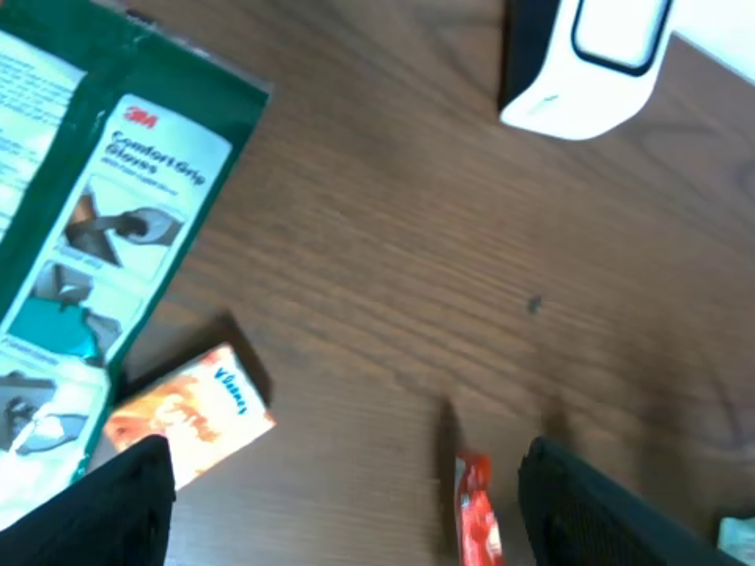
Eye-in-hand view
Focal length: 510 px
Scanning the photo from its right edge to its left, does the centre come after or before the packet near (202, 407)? before
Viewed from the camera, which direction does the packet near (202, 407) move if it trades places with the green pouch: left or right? left
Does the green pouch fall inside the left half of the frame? yes
